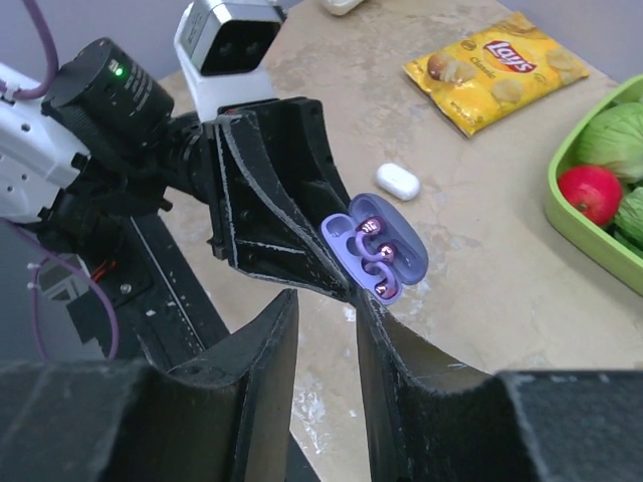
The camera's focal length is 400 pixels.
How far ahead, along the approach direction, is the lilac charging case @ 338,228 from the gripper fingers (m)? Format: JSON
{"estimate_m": 0.078}
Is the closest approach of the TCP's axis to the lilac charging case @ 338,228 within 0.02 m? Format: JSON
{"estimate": false}
